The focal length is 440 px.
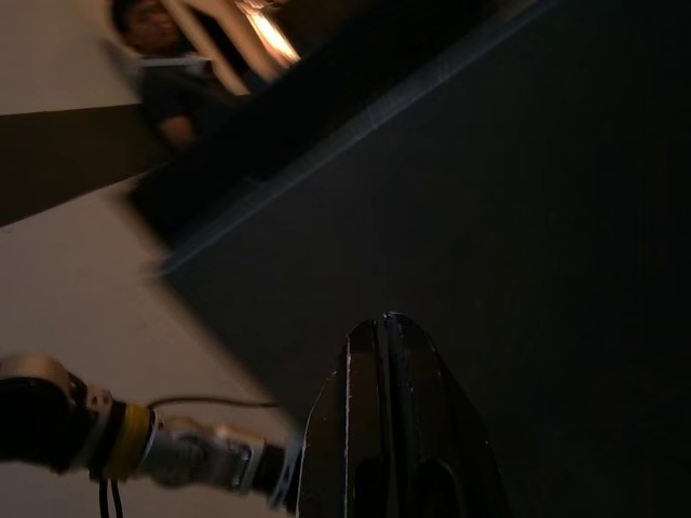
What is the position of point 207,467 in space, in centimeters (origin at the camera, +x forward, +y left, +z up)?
(37.6, 11.9, -18.5)

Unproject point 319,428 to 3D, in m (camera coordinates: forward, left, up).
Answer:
(0.075, 0.005, -0.030)

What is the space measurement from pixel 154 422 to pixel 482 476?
1.167 feet

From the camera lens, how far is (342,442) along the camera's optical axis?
0.071 metres

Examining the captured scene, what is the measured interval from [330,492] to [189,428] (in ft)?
1.176

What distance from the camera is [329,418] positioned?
0.076 metres

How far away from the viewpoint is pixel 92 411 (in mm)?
320

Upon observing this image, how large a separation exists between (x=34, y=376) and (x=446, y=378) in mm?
312

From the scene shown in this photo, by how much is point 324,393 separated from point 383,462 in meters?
0.019

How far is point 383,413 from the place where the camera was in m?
0.076

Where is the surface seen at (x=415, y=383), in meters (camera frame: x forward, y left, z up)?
(0.079, -0.013, -0.024)

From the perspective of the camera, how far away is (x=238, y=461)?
15.18 inches

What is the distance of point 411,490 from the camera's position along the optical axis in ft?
0.216

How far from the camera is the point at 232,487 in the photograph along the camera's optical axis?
389 mm

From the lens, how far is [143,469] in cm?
34.4

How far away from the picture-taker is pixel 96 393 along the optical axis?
0.335 meters
